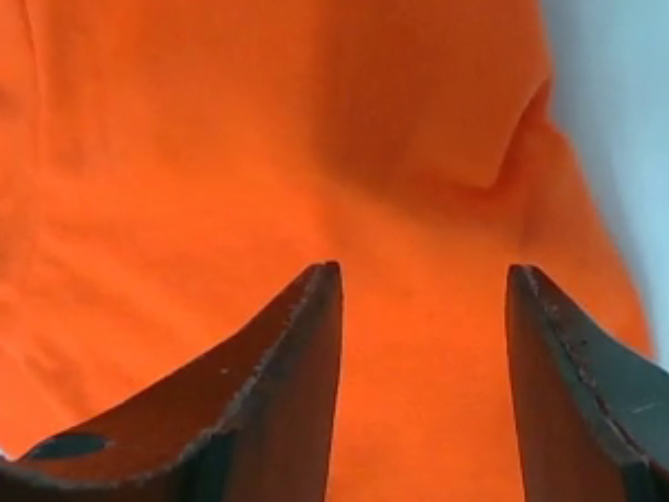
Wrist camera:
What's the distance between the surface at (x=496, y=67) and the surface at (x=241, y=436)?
about 4.0 inches
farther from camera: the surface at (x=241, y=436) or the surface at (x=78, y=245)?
the surface at (x=78, y=245)
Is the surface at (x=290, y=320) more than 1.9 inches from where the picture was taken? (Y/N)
Y
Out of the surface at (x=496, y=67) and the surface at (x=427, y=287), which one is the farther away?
the surface at (x=427, y=287)
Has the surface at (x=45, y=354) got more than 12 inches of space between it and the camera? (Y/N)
N
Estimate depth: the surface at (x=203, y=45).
about 6.6 inches
